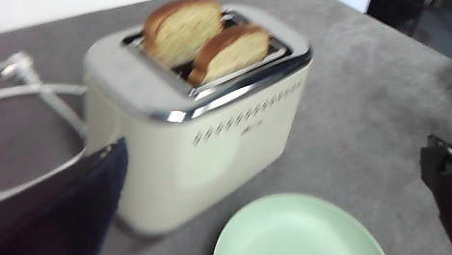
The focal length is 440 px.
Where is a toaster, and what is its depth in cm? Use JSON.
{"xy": [198, 140], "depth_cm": 42.3}
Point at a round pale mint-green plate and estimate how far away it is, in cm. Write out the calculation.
Pixel: (290, 243)
Opposite edges: (217, 244), (378, 244)
Size in the image = 378 - 217 = 161 px
True size ≈ 18.4 cm
Depth = focal length * true size / size in the image = 440 * 18.4 / 161 = 50.3 cm
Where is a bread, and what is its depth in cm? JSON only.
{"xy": [241, 45], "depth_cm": 45.3}
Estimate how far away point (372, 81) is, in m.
0.861
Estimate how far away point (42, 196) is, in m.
0.075
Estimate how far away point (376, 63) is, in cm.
92.4
